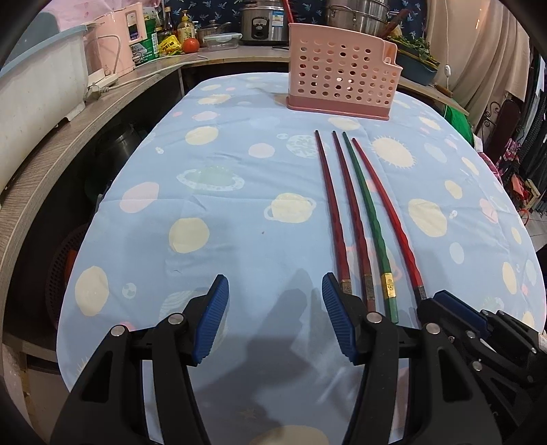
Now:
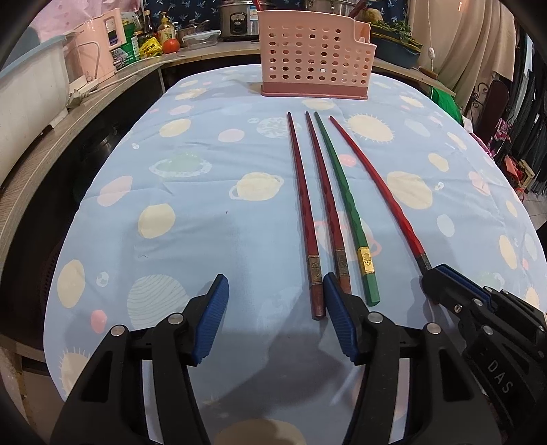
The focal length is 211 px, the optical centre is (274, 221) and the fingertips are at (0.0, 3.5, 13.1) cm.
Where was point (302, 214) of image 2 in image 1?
[334, 239]
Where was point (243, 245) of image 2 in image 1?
[280, 268]
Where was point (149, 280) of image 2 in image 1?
[183, 296]
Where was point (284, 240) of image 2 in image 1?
[319, 264]
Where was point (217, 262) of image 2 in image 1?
[254, 283]
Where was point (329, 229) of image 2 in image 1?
[358, 255]
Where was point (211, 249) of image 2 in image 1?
[249, 269]
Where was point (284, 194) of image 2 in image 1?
[317, 218]
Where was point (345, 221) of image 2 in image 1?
[372, 248]
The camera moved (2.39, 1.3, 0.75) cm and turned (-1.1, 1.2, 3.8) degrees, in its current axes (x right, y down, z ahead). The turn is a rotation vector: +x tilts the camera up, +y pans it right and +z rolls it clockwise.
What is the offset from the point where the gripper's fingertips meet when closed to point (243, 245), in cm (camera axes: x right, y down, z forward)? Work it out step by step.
Match in image 1: (280, 268)
Lens distortion: small
Corrected for the turn = (280, 268) rotated by (1.1, -1.2, -3.8) degrees = (279, 263)
Shift in x = 279 - 243 = 36 px
Pixels from centre = 279 - 274 = 5 px
Depth = (focal length * move right - pixels from centre * move ahead) / shift = (211 * 2.39 - 5 * 0.75) / 36 = (504.29 - 3.75) / 36 = 500.54 / 36 = 13.9 cm
Right of the camera = (x - centre x) * depth / focal length = (243 - 274) * 13.9 / 211 = -2.0 cm
Down from the camera = (y - centre y) * depth / focal length = (245 - 221) * 13.9 / 211 = 1.6 cm
From the fingertips = (right, down, depth) - fingertips = (-2.0, 1.6, 13.9) - (0.0, 3.5, 13.1) = (-2.0, -1.9, 0.8) cm
If I closed now, would that point be between the fingertips? maybe
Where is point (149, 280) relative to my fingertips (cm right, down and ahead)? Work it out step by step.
Match in image 1: (183, 296)
Lens distortion: too large to triangulate
Depth by eye ≈ 12.3 cm
Right of the camera ≈ -8.7 cm
Down from the camera ≈ 4.0 cm
From the fingertips = (right, down, depth) - fingertips = (-8.7, 4.0, 12.3) - (0.0, 3.5, 13.1) = (-8.7, 0.5, -0.8) cm
If I closed now, would that point be between the fingertips? no
